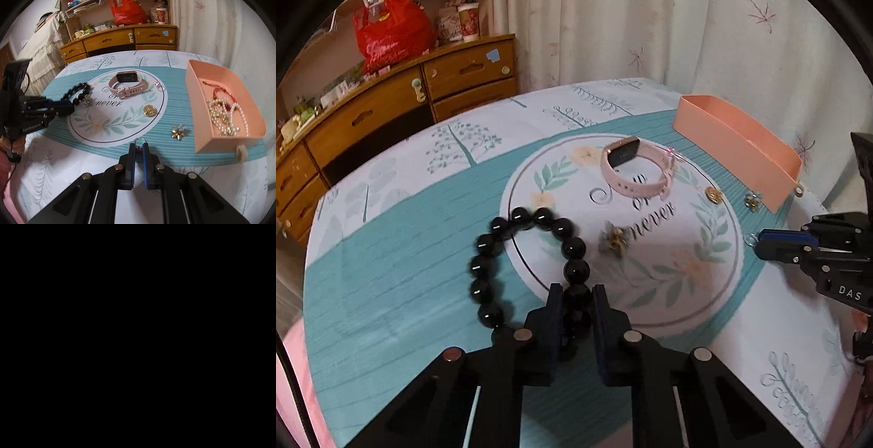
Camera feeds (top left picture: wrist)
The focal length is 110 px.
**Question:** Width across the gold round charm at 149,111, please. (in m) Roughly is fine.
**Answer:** 0.02 meters.

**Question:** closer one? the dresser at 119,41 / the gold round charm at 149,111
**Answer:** The gold round charm.

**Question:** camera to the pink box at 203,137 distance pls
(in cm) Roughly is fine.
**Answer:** 10 centimeters.

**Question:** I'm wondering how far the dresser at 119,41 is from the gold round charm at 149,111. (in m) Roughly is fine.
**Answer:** 0.88 meters.

